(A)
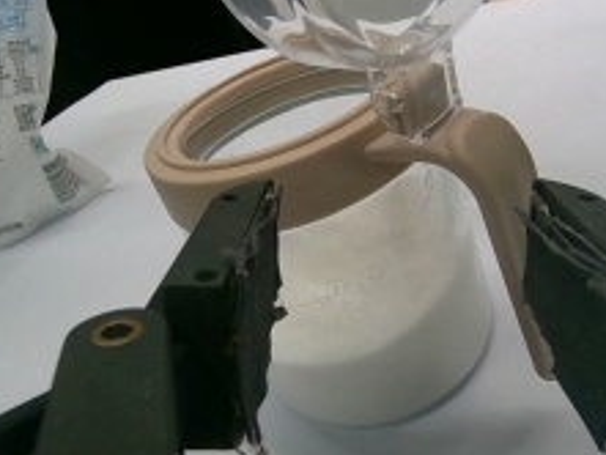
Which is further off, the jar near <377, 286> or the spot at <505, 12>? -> spot at <505, 12>
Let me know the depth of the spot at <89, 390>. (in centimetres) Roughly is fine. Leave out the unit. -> 6
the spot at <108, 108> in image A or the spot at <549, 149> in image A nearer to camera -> spot at <549, 149> in image A
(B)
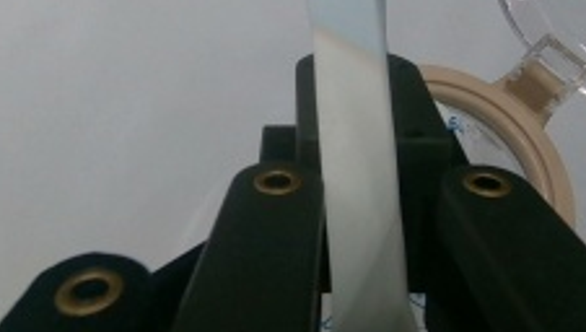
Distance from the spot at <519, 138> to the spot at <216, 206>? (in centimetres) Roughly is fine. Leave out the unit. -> 13
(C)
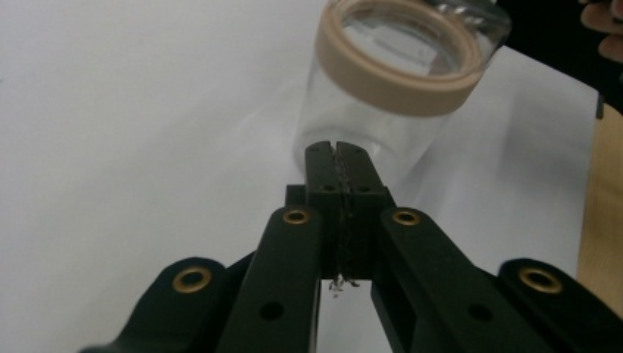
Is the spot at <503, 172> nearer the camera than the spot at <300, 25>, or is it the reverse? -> spot at <503, 172>
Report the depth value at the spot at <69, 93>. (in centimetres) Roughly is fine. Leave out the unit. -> 21
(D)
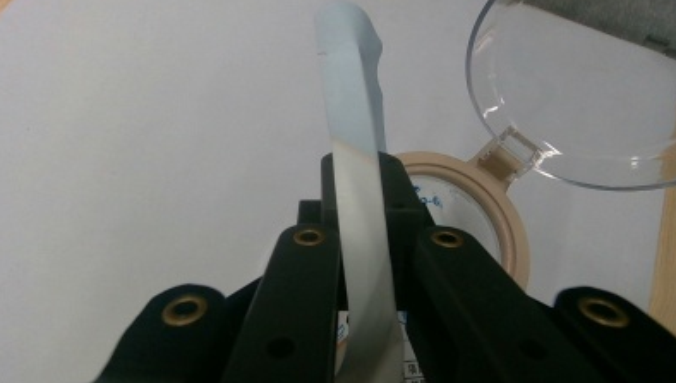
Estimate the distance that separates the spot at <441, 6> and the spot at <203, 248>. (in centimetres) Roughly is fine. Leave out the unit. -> 27
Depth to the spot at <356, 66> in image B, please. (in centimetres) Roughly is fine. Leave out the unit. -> 9
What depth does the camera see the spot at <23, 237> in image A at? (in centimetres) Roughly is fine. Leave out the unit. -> 39
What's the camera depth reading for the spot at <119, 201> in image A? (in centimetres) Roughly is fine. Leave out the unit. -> 39
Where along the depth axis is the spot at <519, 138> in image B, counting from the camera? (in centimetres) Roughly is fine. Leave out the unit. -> 16
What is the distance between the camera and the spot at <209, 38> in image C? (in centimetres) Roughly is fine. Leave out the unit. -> 27
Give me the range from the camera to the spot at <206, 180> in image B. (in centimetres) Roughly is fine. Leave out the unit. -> 25
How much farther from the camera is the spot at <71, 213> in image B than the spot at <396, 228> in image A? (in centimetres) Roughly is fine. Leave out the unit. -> 10
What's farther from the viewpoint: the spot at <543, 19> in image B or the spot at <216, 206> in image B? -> spot at <216, 206> in image B
